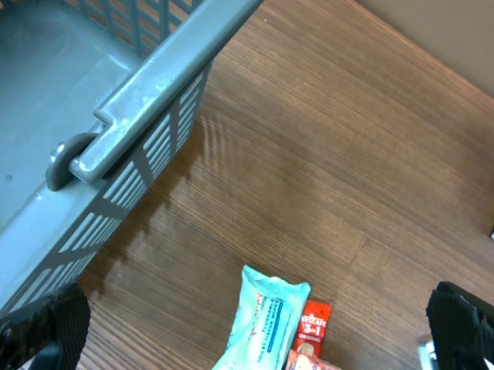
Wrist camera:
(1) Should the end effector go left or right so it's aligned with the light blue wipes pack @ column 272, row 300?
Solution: right
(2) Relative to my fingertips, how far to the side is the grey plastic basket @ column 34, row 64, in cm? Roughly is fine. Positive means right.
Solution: -24
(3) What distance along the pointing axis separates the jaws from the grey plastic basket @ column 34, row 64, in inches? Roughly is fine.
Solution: 12
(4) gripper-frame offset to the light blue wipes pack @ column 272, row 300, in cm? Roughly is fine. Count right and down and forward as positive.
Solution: 1, 21, 20
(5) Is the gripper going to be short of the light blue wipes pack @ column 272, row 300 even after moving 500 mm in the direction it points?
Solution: No.
